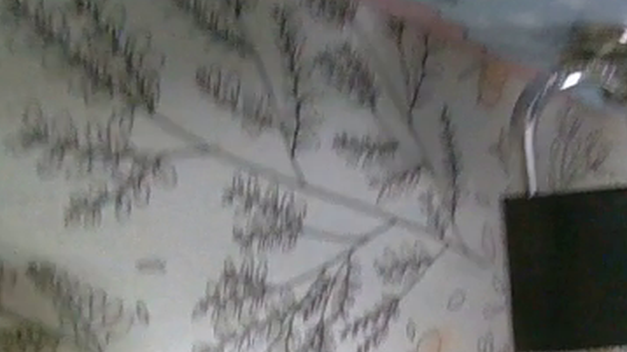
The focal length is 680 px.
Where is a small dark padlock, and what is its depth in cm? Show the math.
Location: (594, 256)
Edges: (582, 59), (603, 346)
Apparent span = √((603 − 582)² + (346 − 59)²) = 288 px
Actual span ≈ 4.9 cm
Distance from the camera = focal length × actual span / apparent span = 680 × 4.9 / 288 = 11.6 cm
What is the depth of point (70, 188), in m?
0.10
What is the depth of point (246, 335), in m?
0.13
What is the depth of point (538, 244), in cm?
11.5
